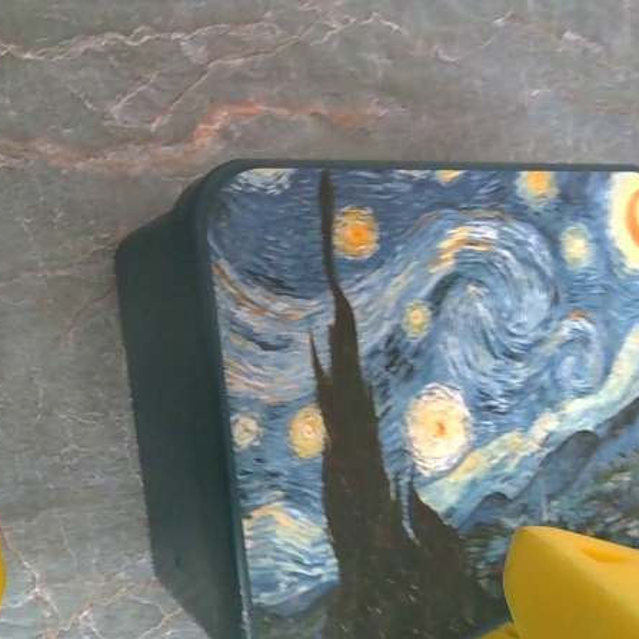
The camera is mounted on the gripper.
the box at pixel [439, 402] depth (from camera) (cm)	14
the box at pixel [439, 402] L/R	right
